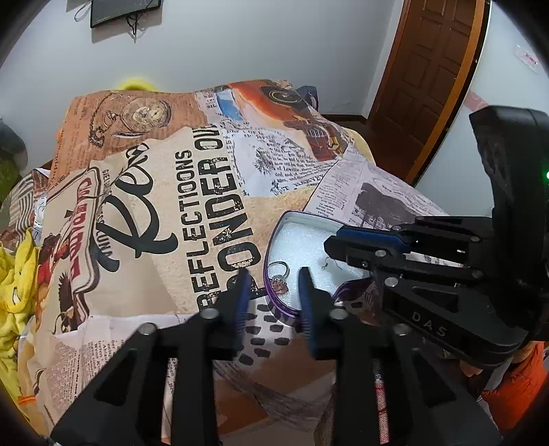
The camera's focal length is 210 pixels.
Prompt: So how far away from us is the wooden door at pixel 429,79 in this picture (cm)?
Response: 109.1

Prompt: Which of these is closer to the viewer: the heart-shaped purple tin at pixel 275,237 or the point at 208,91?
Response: heart-shaped purple tin at pixel 275,237

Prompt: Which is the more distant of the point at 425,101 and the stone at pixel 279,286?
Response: point at 425,101

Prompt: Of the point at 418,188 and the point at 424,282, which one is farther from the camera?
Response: point at 418,188

